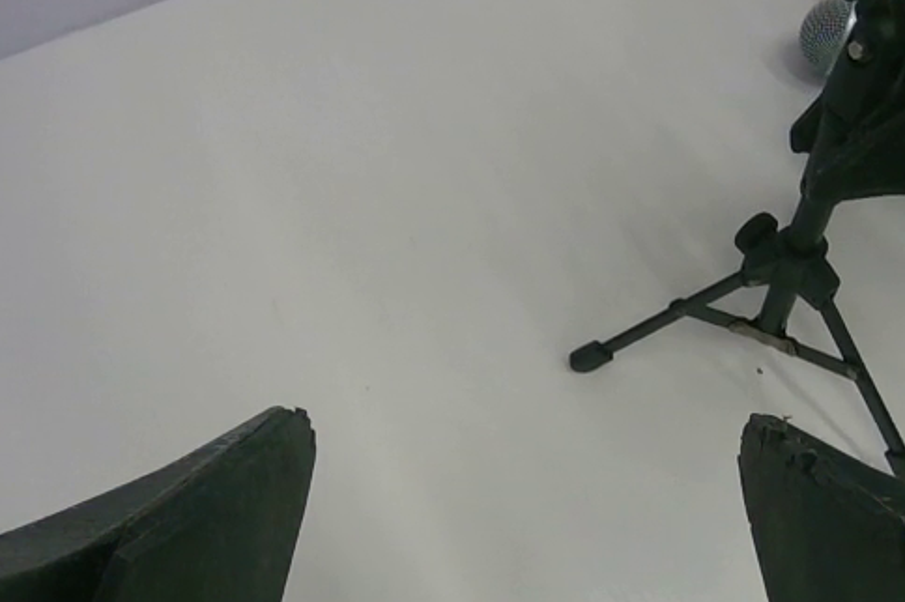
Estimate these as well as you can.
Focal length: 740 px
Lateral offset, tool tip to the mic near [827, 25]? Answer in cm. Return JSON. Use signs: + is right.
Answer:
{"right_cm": 18.6}
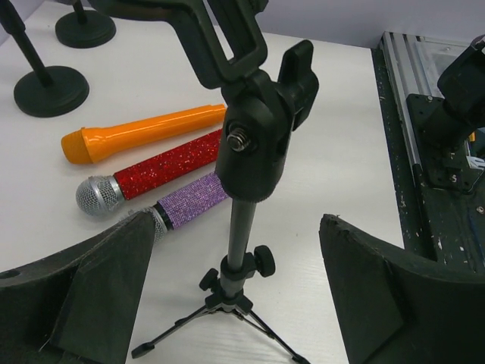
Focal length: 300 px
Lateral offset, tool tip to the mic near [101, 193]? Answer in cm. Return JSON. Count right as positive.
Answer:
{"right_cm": -15.9}
